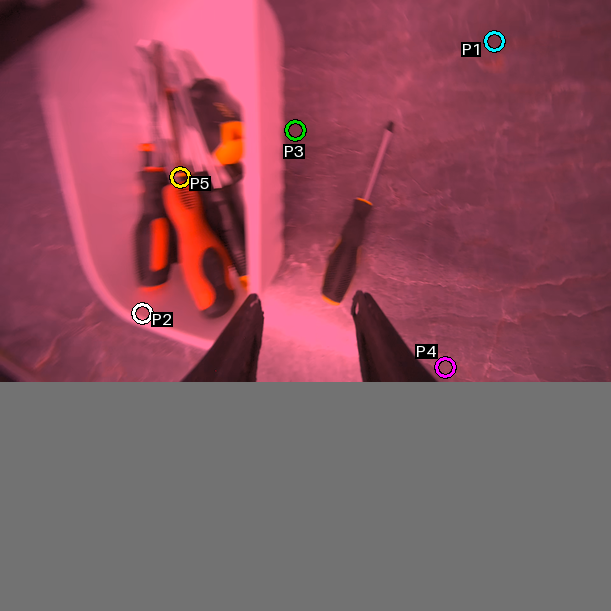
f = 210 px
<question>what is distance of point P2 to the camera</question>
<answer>6.6 inches</answer>
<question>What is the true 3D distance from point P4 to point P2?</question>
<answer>9.5 inches</answer>
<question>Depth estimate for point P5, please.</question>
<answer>7.3 inches</answer>
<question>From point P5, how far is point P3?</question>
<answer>4.5 inches</answer>
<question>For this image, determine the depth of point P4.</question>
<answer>6.6 inches</answer>
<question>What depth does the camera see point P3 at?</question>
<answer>8.7 inches</answer>
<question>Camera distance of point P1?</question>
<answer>7.6 inches</answer>
